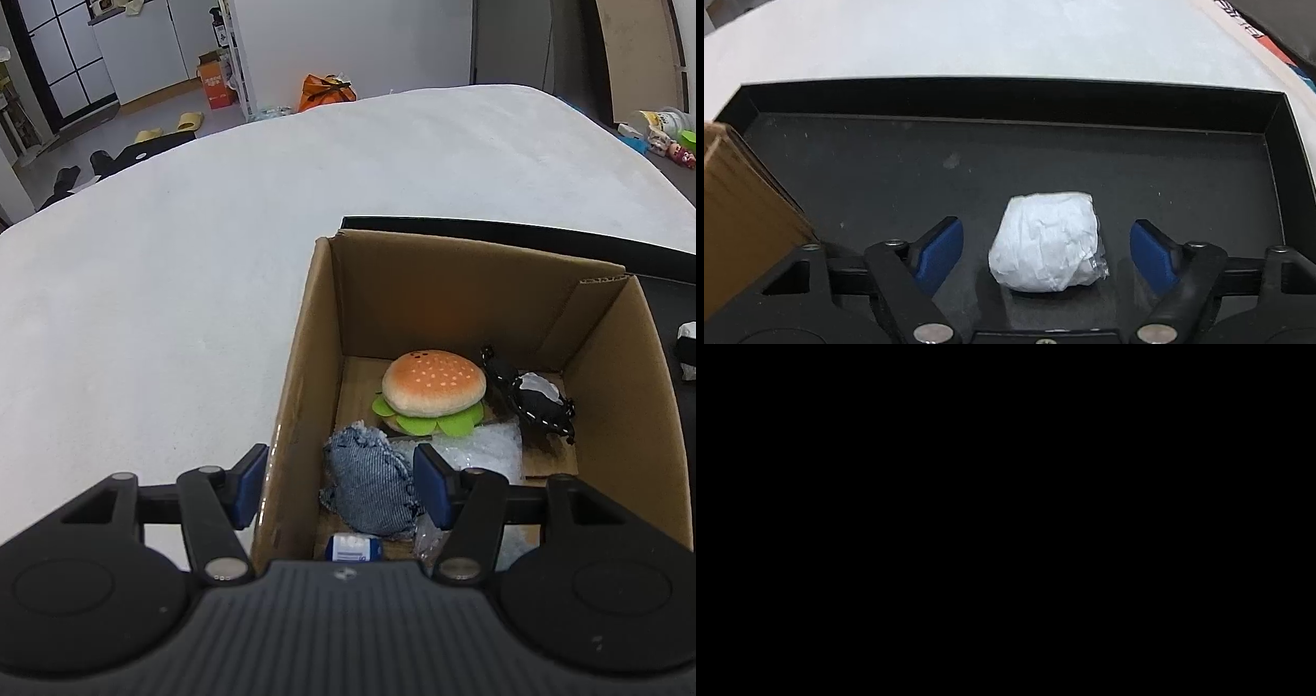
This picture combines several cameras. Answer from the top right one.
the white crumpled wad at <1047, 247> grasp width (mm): 45
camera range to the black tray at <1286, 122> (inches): 6.6
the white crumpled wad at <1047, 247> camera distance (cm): 14.2
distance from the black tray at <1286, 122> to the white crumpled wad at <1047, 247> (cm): 13.6
